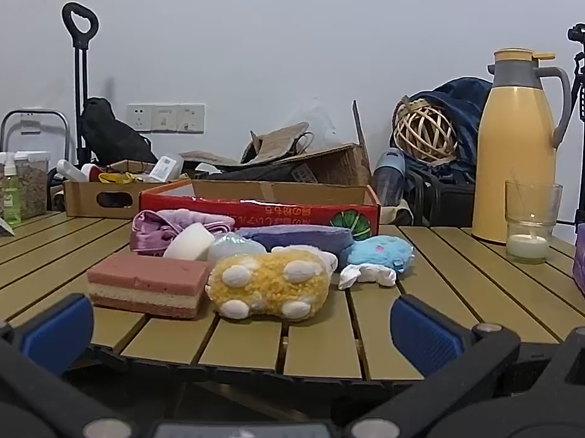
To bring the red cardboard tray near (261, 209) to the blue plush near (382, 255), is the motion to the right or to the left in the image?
right
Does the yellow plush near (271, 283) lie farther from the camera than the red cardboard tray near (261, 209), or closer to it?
closer
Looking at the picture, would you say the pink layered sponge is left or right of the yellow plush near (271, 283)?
left
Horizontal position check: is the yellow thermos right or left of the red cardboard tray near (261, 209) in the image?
right
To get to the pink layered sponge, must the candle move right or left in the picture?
left
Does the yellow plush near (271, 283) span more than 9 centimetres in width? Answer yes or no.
no
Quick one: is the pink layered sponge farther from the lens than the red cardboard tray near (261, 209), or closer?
closer
